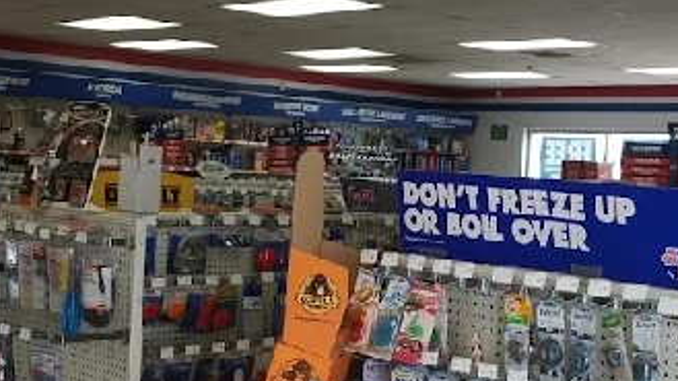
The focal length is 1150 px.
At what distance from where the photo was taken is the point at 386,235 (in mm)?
5249

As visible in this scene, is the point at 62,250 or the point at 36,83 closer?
the point at 62,250

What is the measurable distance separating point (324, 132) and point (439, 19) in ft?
18.0

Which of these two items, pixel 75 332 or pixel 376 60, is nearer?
pixel 75 332

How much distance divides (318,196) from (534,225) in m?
1.02

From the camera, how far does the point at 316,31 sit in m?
10.6

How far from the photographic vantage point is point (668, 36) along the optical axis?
30.9 ft

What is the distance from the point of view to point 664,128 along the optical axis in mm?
14515

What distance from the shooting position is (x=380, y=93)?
16.6m

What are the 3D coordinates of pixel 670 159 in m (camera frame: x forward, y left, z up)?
(10.56, -3.13, 0.29)

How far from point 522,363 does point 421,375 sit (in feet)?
1.16

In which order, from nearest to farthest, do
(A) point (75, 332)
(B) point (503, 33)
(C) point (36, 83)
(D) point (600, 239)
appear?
(D) point (600, 239) → (A) point (75, 332) → (B) point (503, 33) → (C) point (36, 83)

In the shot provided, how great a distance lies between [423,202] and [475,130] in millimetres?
13708

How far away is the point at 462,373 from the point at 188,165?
11.3 m

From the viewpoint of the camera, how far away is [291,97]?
590 inches

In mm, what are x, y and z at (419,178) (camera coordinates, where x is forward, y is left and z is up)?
(3503, -247, 38)

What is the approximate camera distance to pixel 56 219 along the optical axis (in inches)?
181

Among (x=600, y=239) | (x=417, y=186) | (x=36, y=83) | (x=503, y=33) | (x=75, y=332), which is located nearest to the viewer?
(x=600, y=239)

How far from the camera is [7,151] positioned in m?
12.9

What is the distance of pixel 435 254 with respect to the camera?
11.3ft

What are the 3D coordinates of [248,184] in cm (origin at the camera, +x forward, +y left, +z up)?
(643, 50, 4)

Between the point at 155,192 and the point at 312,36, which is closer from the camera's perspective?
the point at 155,192

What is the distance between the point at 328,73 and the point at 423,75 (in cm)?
135
